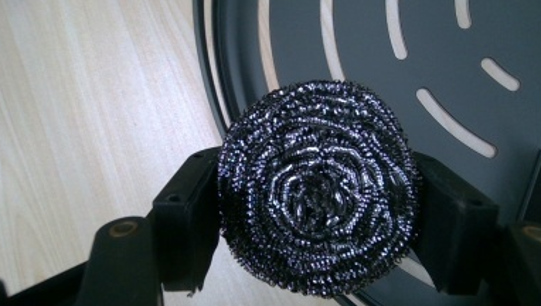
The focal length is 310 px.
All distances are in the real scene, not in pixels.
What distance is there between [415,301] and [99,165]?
8.51 inches

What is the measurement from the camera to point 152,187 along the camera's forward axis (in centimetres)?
20.4

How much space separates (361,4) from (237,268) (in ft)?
0.593

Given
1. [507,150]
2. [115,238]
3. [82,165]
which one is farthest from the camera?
[82,165]

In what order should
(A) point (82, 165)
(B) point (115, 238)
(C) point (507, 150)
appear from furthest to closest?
(A) point (82, 165)
(C) point (507, 150)
(B) point (115, 238)

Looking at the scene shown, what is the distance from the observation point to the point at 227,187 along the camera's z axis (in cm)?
7.1

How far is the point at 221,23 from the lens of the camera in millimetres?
197

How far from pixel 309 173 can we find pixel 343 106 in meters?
0.016

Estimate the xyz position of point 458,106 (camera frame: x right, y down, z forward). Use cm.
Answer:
(11.0, -2.7, 17.6)

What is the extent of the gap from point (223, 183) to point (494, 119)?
175mm

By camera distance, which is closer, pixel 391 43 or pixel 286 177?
pixel 286 177

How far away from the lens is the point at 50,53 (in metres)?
0.220

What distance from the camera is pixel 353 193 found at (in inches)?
2.52

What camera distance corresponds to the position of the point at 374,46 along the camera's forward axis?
18.5 centimetres

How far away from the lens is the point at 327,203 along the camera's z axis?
0.211ft

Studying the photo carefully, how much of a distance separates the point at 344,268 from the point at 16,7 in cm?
28.8

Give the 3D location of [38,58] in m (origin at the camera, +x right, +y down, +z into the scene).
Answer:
(-0.165, -0.067, 0.221)

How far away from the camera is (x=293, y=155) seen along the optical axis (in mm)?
66

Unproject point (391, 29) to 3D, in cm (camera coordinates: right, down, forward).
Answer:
(7.4, -7.6, 18.3)

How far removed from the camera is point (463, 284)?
6.5cm

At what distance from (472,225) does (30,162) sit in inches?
10.29

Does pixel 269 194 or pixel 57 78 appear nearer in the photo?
pixel 269 194

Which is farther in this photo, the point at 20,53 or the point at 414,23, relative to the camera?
the point at 20,53
